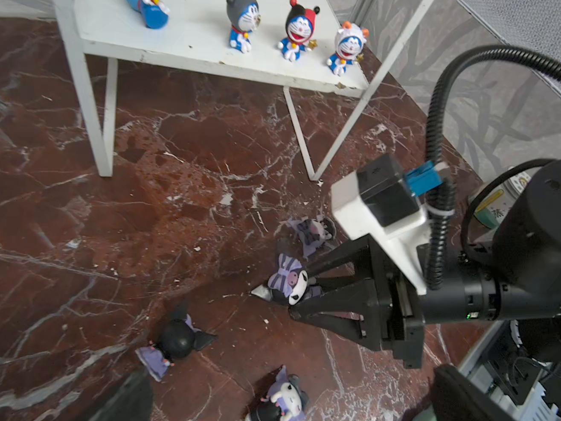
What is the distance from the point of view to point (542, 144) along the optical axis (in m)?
0.588

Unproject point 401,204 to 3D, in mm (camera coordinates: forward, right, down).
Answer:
(166, 71, -3)

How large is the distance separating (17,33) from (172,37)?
1.075ft

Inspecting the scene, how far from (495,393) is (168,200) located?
0.496 metres

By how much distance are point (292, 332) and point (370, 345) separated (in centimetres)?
12.7

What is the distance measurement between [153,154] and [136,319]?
20.2 centimetres

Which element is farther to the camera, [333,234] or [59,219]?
[333,234]

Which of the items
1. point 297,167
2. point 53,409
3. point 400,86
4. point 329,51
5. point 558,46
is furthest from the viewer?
point 400,86

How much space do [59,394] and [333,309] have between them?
24.1 centimetres

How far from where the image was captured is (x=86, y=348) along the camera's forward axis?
268 millimetres

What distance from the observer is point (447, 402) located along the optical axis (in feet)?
0.267

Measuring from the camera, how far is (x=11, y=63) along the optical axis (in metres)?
0.395

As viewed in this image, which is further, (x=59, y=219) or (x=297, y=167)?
(x=297, y=167)

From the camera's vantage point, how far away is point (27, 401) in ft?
0.787

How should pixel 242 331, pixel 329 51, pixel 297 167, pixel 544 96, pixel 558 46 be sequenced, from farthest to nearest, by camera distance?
pixel 544 96 → pixel 558 46 → pixel 297 167 → pixel 329 51 → pixel 242 331

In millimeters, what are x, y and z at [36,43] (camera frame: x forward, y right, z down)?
(425, -344, -220)

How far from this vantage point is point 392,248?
7.22 inches

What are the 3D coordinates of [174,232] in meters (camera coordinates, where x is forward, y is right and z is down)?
(0.349, -0.127, 0.025)

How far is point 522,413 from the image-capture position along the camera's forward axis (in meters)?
0.369

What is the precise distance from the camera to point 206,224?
1.206 ft

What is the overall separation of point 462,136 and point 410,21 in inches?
21.66

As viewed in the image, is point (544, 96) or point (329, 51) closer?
point (329, 51)

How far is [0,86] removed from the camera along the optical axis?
1.227ft
